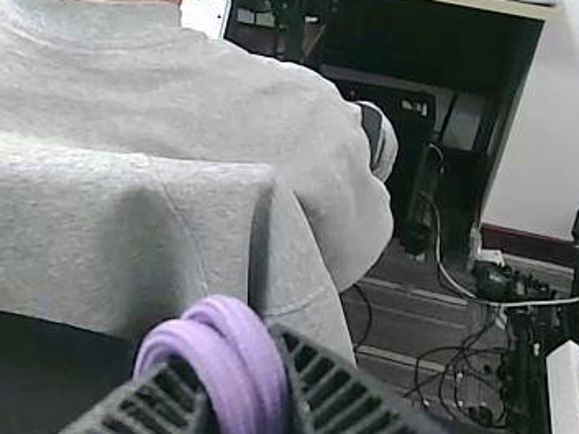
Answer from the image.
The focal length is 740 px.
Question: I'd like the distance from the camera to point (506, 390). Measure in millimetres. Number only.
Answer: 1543

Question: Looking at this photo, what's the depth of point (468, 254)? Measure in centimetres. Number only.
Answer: 195.8

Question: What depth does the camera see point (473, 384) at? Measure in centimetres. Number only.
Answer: 159.6

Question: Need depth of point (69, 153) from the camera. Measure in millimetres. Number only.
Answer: 512

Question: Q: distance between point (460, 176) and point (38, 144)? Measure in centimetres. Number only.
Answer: 164.8

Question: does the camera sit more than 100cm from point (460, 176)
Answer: Yes

